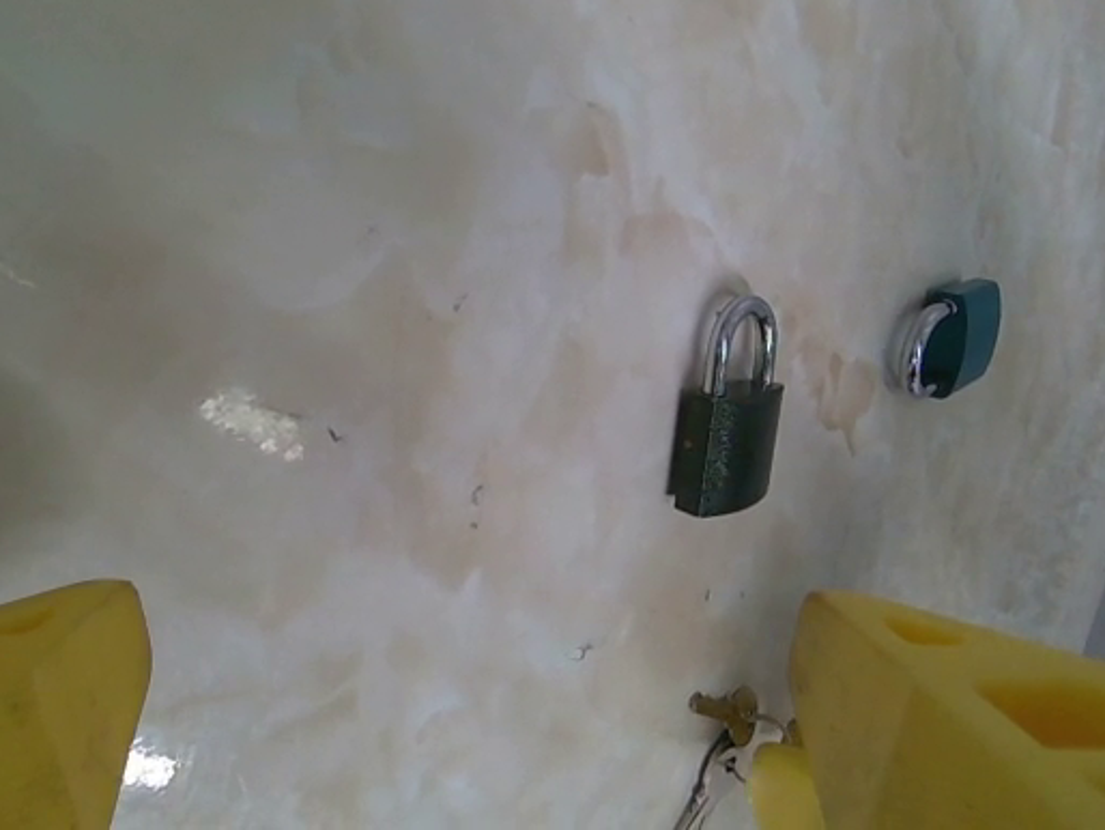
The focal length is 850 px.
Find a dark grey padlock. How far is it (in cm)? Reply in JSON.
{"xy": [727, 420], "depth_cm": 19.1}
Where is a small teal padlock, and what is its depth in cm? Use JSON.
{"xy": [946, 336], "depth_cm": 28.2}
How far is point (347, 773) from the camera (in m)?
0.15
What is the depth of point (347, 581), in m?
0.14
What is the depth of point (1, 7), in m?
0.09
